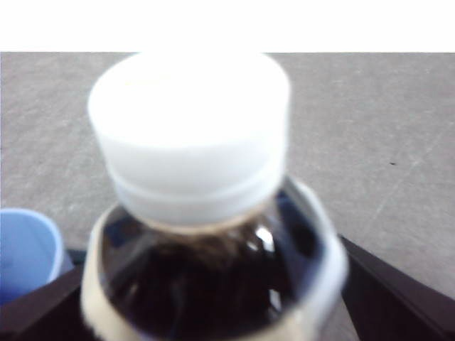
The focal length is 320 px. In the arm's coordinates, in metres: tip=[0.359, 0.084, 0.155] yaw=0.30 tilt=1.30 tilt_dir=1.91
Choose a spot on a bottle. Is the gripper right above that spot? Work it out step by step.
Bottle: at (193, 142)
Going straight down, the gripper lands at: (235, 246)
Offset right in the picture ≈ -0.011 m
Offset up in the picture ≈ 0.017 m
Picture right, in the arm's axes = (cos(yaw), sin(yaw)) = (cos(0.30), sin(0.30)) = (0.955, 0.296)
Picture up, in the arm's axes = (-sin(yaw), cos(yaw)) = (-0.296, 0.955)
Move = offset right × picture right + offset up × picture up = -0.011 × (0.955, 0.296) + 0.017 × (-0.296, 0.955) = (-0.016, 0.013) m
Target = tip + move = (0.359, 0.084) + (-0.016, 0.013) = (0.343, 0.097) m
Distance to move = √((-0.016)² + 0.013²) = 0.021 m
Lined up (within 0.02 m)? 0.021 ≥ 0.02, so no
